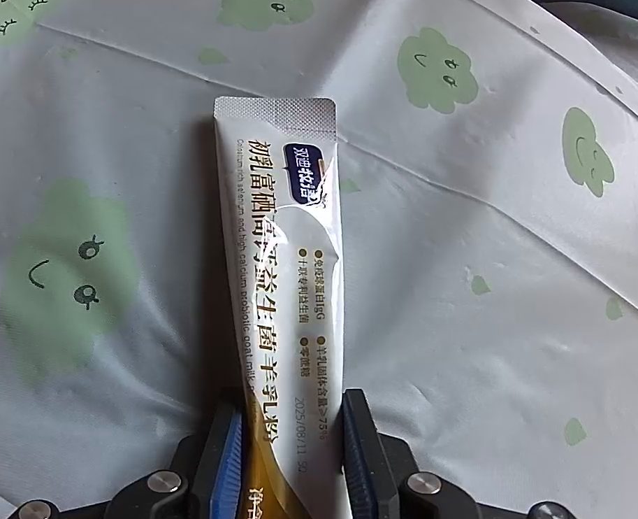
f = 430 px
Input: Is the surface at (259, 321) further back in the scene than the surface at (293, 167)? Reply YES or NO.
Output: NO.
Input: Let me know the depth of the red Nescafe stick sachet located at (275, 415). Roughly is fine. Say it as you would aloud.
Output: Red Nescafe stick sachet not visible.
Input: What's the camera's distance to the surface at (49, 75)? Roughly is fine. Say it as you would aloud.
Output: Six inches.
